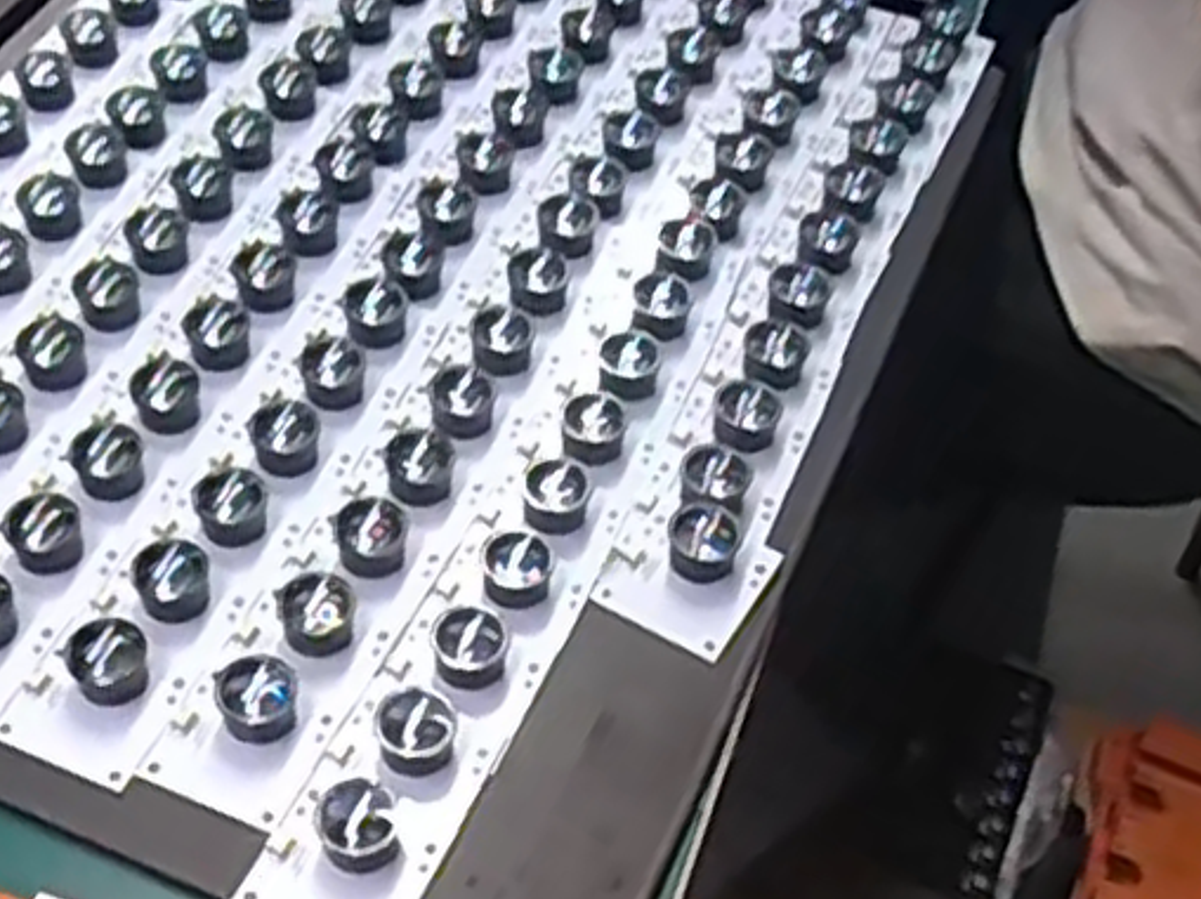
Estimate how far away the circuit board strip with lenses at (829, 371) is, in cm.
55.4
